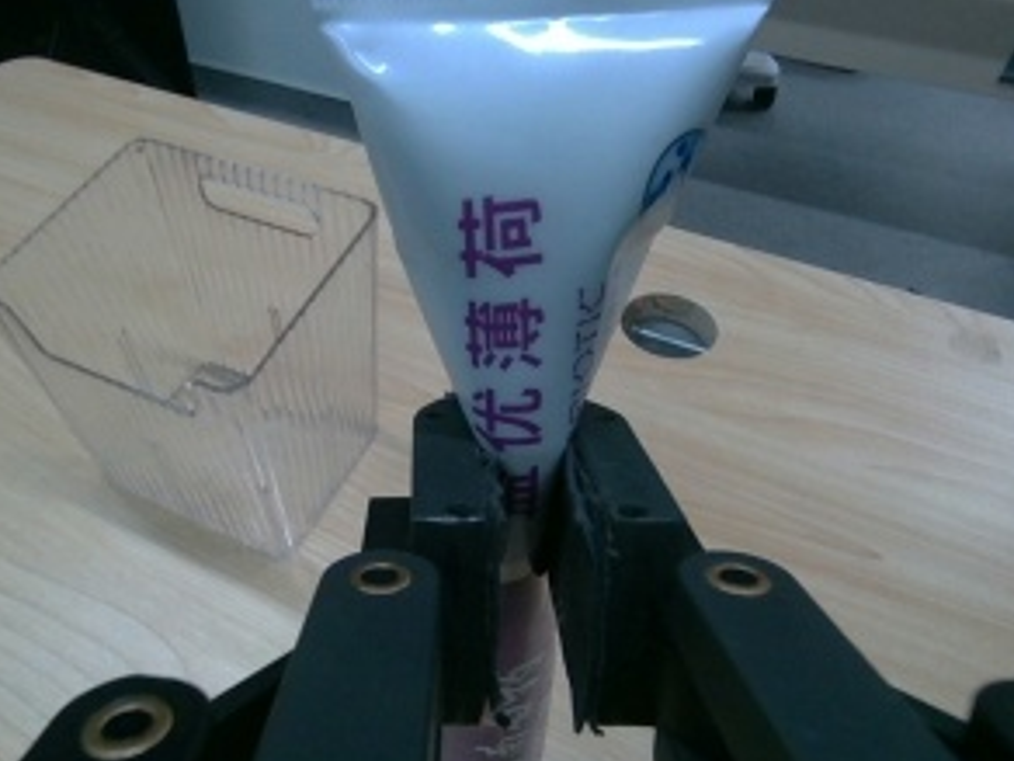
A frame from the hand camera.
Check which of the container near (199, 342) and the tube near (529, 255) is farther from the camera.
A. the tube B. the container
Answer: B
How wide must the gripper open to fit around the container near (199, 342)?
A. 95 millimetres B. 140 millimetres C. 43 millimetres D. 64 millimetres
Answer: B
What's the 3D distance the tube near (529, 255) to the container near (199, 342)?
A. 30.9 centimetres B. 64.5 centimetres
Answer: A
